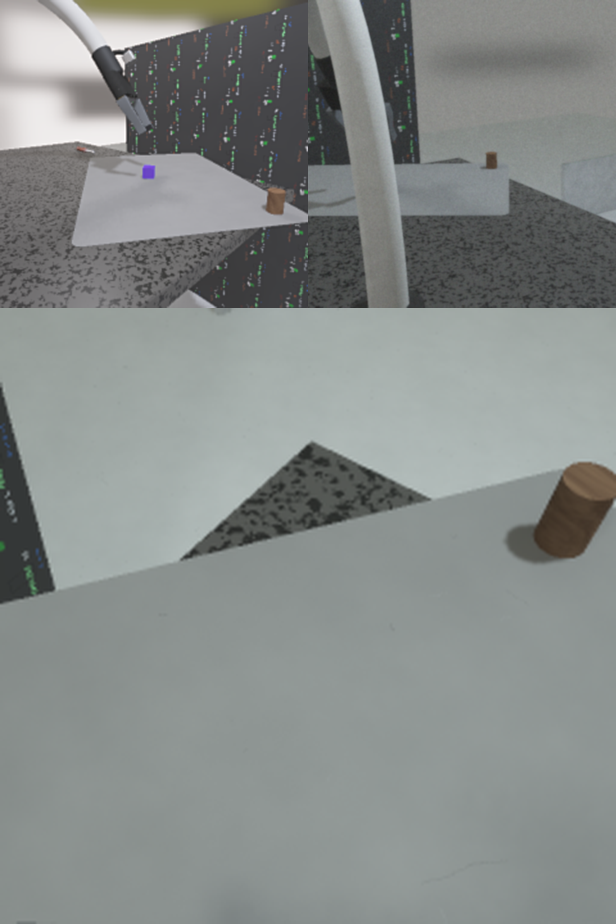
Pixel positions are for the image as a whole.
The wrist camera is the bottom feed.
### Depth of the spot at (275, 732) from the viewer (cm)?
34.2 cm.

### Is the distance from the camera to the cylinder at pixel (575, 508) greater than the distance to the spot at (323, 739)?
yep

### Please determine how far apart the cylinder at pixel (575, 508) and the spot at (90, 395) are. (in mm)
The distance is about 1642 mm.

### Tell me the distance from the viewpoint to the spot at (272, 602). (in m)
Approximately 0.394 m.

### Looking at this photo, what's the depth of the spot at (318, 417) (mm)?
1851 mm from the camera.

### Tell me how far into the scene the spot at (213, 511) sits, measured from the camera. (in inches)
About 63.4 in.

